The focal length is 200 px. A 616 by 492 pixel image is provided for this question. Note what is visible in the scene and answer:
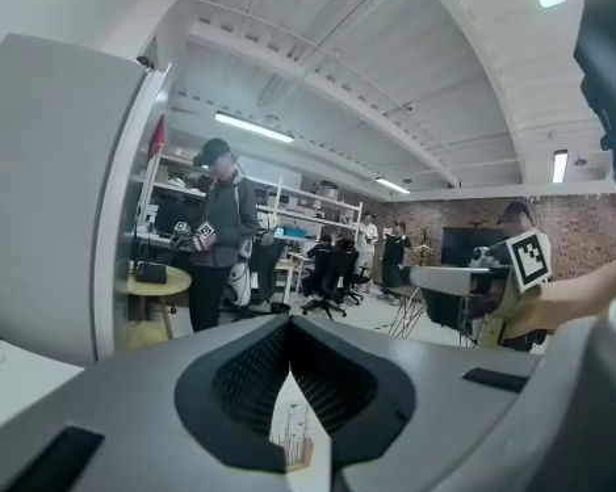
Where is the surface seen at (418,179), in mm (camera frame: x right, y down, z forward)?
(2668, -1529, 4254)

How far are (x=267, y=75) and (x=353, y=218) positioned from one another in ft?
11.496

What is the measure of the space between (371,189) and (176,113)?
15.433ft

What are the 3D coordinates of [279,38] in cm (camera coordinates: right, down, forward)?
(-25.1, -198.7, 127.8)

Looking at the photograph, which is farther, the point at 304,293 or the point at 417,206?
the point at 417,206

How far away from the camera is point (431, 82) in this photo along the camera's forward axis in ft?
4.923

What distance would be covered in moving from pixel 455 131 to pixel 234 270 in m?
3.387

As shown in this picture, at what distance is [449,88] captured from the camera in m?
1.509

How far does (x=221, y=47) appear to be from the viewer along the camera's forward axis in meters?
1.207

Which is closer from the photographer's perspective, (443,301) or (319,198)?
(443,301)

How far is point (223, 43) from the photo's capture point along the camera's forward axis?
116.9cm

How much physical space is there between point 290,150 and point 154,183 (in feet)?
8.648

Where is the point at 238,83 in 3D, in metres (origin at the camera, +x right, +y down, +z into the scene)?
(-0.920, -2.161, 2.008)

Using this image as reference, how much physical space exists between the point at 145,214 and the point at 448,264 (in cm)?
520.0

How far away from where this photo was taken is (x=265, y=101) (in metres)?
2.394

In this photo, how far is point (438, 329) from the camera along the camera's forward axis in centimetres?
276.7

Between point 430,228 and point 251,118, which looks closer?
point 251,118

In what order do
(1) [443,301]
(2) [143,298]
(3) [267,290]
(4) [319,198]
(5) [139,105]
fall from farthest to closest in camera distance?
(4) [319,198]
(3) [267,290]
(2) [143,298]
(5) [139,105]
(1) [443,301]

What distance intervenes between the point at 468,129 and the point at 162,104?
3.443 m

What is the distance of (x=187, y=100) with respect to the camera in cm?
233.0

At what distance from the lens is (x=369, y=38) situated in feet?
3.793

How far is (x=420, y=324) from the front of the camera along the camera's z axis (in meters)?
2.944

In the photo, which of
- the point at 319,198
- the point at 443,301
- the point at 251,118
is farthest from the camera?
the point at 319,198
